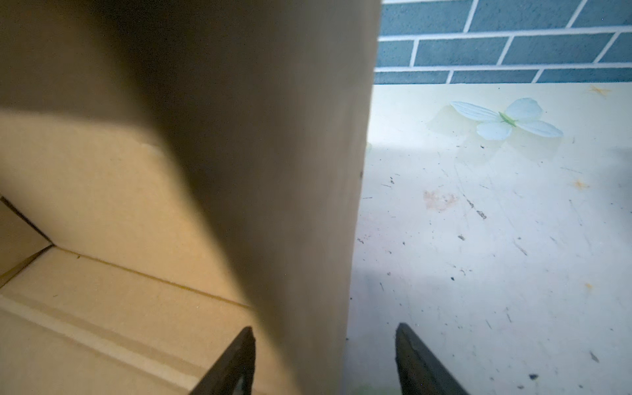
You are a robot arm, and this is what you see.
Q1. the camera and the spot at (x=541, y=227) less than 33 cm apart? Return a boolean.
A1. true

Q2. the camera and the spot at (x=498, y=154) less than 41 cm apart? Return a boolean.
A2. true

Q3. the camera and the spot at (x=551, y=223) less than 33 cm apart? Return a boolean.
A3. true

